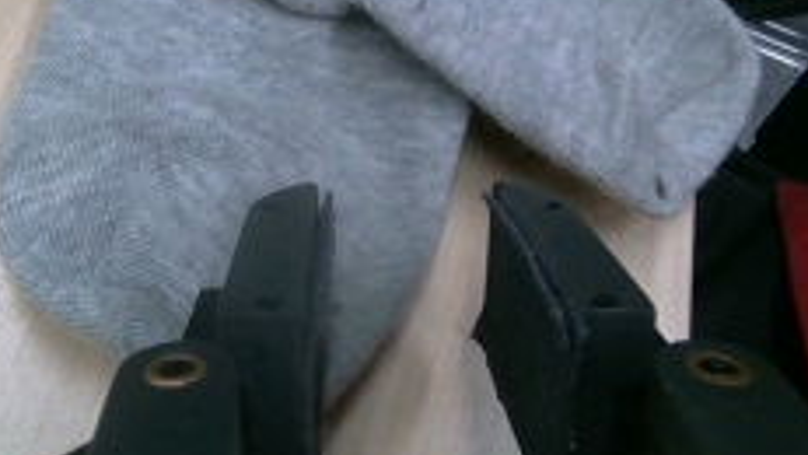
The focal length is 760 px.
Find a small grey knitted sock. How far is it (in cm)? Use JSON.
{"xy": [204, 99], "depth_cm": 11.0}
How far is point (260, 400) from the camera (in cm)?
6.9
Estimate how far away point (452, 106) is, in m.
0.12
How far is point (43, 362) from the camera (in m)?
0.10
